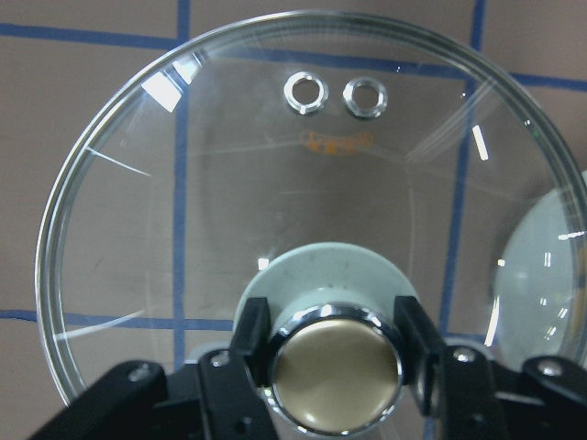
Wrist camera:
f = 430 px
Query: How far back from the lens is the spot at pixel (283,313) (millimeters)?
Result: 140 mm
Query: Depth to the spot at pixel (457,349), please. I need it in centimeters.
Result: 11.4 cm
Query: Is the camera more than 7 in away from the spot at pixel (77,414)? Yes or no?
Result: no
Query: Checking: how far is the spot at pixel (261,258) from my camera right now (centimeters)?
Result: 36.1 cm
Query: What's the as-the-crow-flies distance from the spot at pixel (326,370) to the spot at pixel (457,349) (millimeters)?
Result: 38 mm
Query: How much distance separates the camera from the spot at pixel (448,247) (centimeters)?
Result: 37.8 cm
